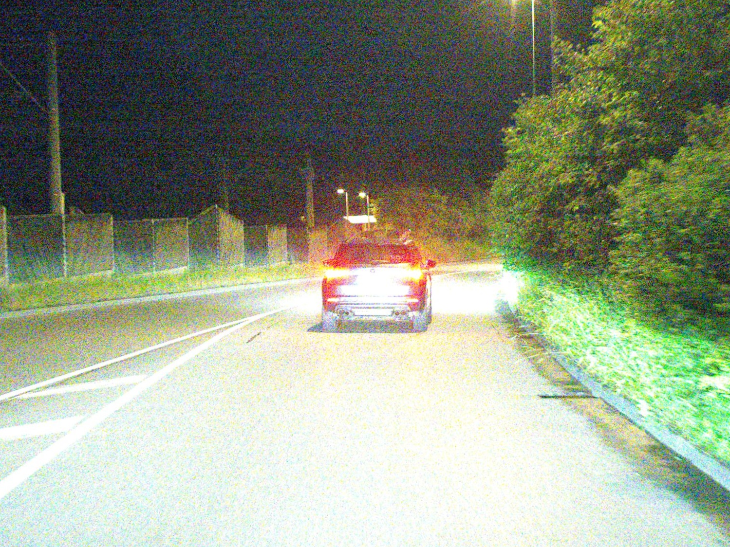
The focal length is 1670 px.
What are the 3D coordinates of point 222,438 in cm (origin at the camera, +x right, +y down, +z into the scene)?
(-113, 131, 1326)

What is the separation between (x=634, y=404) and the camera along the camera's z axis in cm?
1492

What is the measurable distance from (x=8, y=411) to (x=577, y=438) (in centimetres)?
536

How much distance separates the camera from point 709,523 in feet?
30.7

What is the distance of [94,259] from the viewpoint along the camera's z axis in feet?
136

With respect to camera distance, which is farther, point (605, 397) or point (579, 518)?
point (605, 397)

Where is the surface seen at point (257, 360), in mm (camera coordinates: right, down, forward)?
(-1418, 1150, 22055)

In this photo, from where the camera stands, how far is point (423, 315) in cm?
2705

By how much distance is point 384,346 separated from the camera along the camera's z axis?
25.3 meters

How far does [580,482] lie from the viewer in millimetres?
10904

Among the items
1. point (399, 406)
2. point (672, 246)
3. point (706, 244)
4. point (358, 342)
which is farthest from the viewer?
point (358, 342)

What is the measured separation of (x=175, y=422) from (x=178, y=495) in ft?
14.4

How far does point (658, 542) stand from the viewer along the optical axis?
341 inches

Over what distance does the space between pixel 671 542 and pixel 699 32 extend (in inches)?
510

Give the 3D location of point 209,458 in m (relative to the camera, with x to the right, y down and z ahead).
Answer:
(-1.13, 1.33, 12.11)

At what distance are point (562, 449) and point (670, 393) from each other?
0.95 m

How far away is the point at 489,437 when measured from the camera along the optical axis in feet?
44.0

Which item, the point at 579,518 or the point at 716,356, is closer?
the point at 579,518

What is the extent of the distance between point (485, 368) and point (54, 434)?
8275mm

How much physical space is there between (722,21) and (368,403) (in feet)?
23.9

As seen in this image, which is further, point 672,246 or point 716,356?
point 672,246

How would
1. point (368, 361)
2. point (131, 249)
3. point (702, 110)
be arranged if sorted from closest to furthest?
point (702, 110) → point (368, 361) → point (131, 249)

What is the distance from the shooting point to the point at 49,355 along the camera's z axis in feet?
75.4
